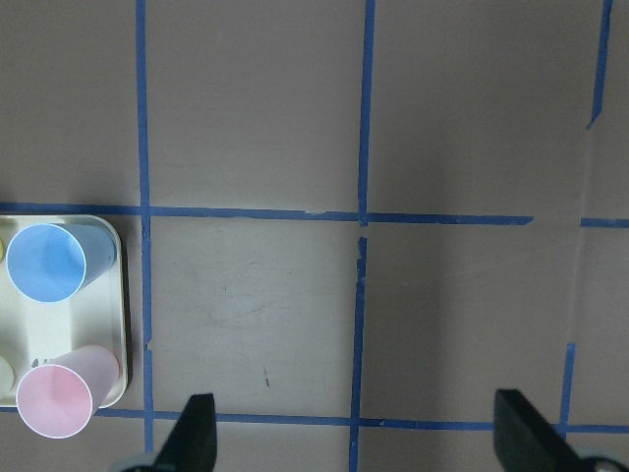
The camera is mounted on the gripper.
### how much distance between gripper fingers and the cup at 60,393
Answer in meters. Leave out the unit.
0.43

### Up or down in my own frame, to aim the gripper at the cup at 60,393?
down

